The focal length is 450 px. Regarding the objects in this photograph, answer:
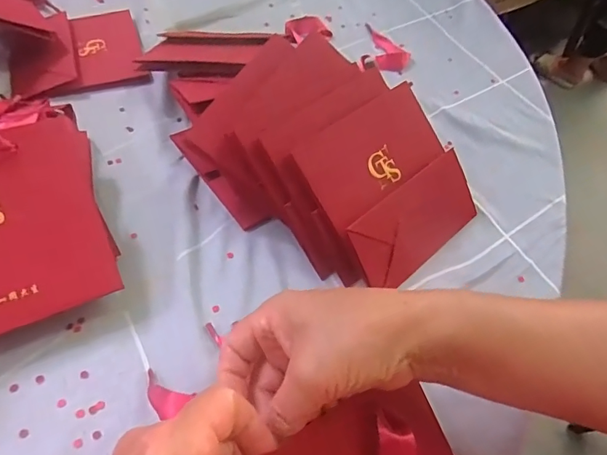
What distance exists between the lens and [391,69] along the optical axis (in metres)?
0.558

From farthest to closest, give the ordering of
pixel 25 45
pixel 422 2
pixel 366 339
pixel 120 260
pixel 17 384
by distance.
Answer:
pixel 422 2 > pixel 25 45 > pixel 120 260 > pixel 17 384 > pixel 366 339

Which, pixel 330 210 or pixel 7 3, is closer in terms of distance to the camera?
pixel 330 210

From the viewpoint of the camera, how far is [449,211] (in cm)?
40.5

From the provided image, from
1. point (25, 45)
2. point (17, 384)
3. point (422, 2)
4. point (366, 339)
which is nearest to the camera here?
point (366, 339)

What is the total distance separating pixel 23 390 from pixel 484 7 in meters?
0.729

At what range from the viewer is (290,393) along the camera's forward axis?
226 mm

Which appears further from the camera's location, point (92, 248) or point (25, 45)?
point (25, 45)

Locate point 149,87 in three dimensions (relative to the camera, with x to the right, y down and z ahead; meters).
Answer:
(-0.168, -0.153, 0.496)

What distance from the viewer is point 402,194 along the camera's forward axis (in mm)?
381

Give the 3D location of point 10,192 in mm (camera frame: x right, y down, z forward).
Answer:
(-206, -25, 319)

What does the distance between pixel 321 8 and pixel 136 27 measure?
250mm

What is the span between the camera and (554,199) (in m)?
0.446

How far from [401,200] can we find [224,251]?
6.02 inches

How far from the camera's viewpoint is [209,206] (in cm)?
40.7

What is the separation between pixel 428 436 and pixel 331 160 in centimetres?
20.4

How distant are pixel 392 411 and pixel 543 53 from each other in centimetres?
244.3

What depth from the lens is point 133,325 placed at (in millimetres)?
334

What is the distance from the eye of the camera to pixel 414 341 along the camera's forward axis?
22.8 cm

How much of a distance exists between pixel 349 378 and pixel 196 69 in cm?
37.7

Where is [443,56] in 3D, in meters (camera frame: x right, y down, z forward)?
(0.183, -0.224, 0.595)

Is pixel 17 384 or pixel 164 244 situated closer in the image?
pixel 17 384

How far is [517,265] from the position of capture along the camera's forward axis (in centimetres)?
40.3
